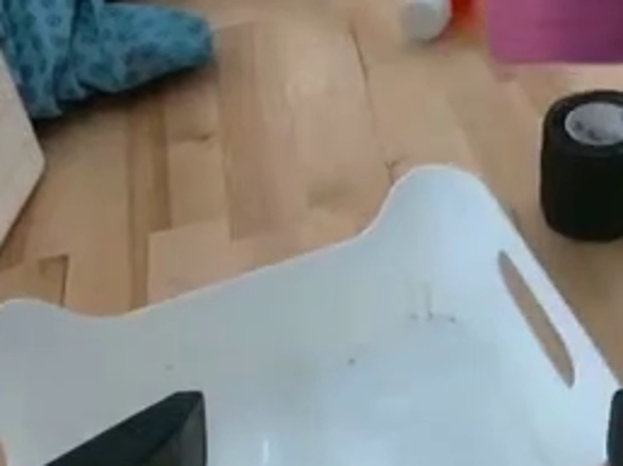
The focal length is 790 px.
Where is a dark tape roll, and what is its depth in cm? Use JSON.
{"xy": [600, 162], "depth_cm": 33.2}
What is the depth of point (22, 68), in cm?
47.4
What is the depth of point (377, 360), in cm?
33.6
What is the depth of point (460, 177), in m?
0.286
